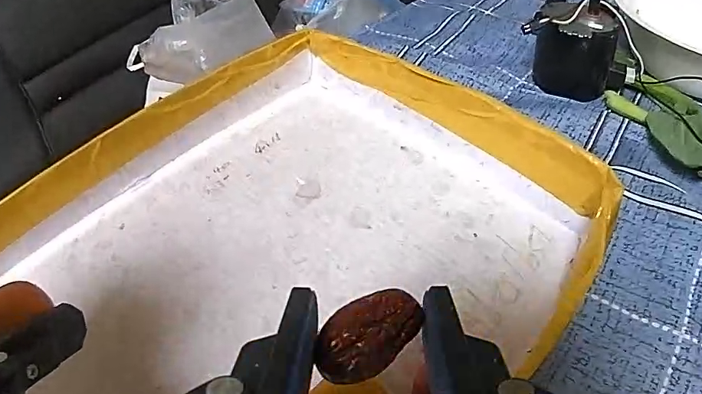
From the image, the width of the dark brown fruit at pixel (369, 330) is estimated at 0.8 inches.
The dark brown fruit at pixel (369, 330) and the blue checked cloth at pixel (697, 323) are 6.8 inches apart.
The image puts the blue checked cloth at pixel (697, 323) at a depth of 7.0 inches.
